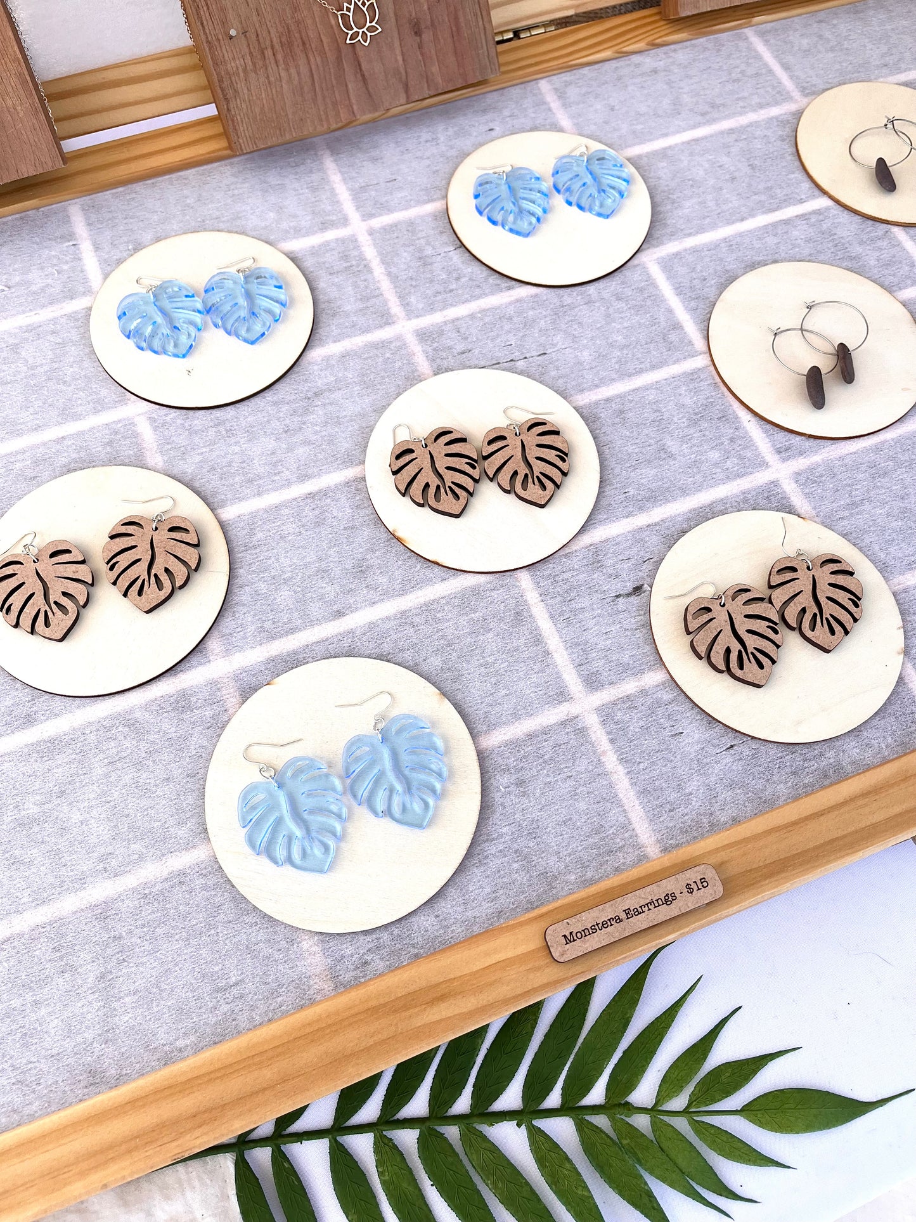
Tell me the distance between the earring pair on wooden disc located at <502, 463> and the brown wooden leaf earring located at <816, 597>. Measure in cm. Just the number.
11.9
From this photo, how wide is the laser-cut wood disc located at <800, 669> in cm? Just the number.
9.0
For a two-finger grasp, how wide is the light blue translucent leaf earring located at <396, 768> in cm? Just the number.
3.4
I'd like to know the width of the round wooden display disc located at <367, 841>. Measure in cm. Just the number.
9.0
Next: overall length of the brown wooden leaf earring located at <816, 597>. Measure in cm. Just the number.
4.5
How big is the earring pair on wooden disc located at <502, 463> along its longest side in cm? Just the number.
6.3
